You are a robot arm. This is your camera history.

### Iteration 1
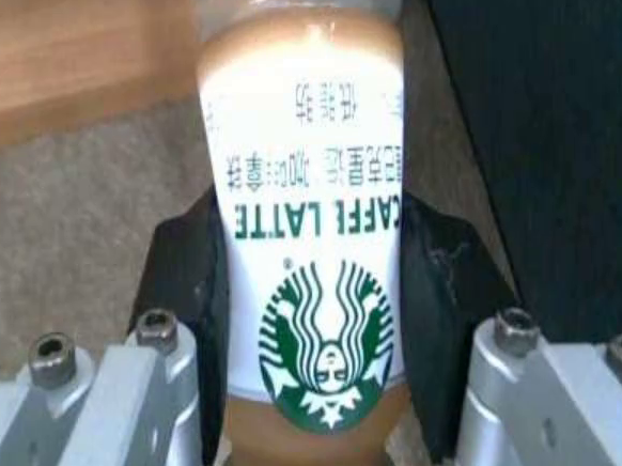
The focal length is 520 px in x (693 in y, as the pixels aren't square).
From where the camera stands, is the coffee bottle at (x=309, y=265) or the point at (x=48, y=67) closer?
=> the coffee bottle at (x=309, y=265)
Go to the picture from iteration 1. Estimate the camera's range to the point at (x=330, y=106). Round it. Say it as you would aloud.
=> ten centimetres
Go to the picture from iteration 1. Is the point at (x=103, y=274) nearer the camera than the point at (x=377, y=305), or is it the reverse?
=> the point at (x=377, y=305)

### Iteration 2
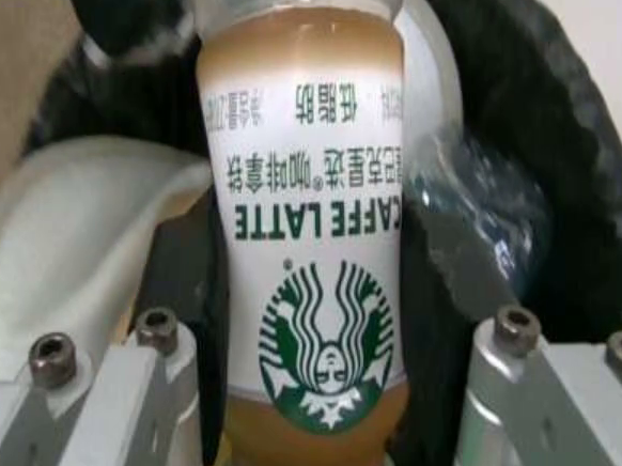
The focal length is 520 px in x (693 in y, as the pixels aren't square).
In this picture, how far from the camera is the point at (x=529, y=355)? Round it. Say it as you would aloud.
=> eight centimetres

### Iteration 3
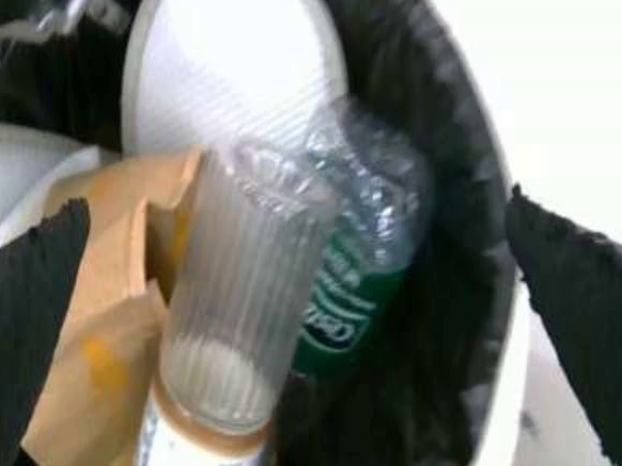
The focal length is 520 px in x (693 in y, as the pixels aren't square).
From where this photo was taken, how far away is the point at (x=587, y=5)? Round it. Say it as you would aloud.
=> thirty centimetres
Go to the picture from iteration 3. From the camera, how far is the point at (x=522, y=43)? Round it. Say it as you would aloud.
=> thirty-three centimetres
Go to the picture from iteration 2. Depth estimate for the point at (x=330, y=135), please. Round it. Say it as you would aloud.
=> ten centimetres
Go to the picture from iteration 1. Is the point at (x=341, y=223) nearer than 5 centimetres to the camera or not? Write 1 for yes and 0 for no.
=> 0
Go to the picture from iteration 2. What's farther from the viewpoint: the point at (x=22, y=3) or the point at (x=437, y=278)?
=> the point at (x=22, y=3)
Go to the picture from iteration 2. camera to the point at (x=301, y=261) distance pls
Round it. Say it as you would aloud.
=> ten centimetres
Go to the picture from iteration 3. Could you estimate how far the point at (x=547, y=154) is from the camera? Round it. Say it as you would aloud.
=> thirty-five centimetres
